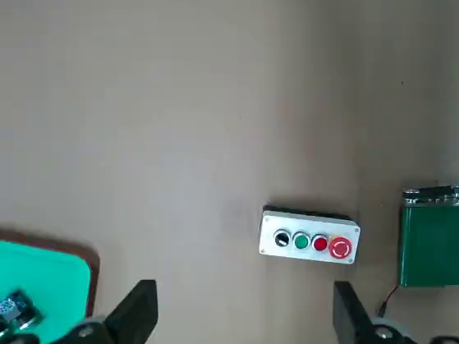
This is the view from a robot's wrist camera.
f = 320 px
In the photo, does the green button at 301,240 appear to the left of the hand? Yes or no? No
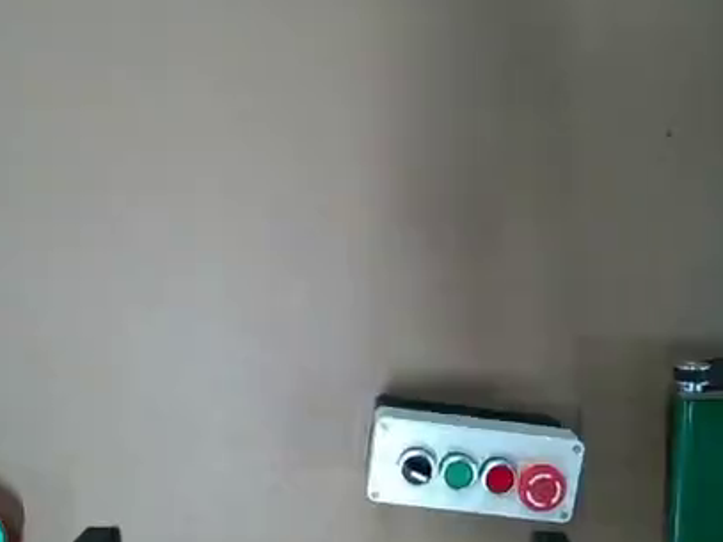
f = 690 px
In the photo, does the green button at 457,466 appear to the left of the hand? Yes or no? No
